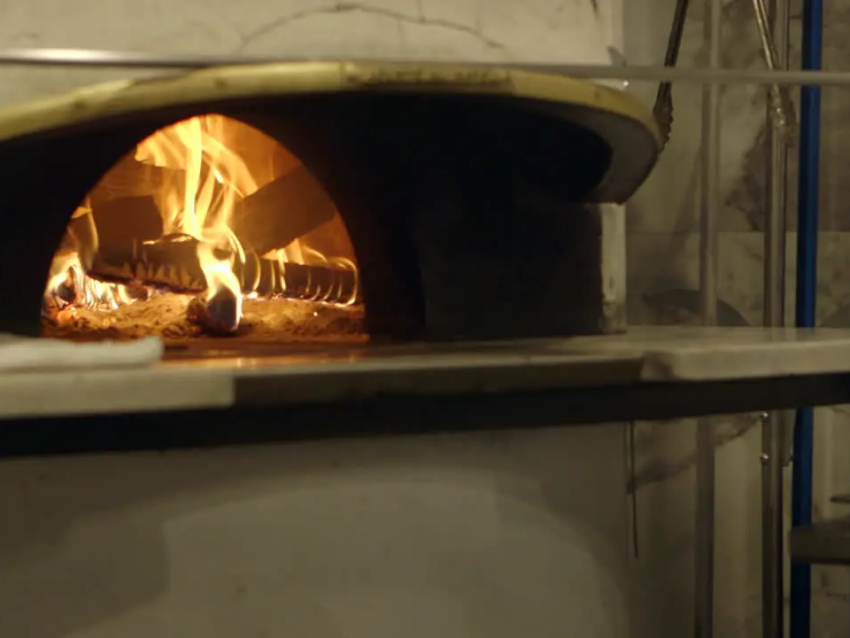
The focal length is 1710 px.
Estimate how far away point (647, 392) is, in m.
2.12
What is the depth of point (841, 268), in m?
3.15
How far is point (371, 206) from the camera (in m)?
2.35
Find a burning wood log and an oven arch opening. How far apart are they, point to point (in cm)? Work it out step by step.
Burning wood log: at (249, 271), depth ≈ 267.1 cm
Oven arch opening: at (206, 245), depth ≈ 260.6 cm
Offset in the image plane ≈ 7.1 cm
Depth offset = 267.1 - 260.6 = 6.5 cm
Distance = √(offset in the image plane² + depth offset²) = √(7.1² + 6.5²) = 9.6 cm
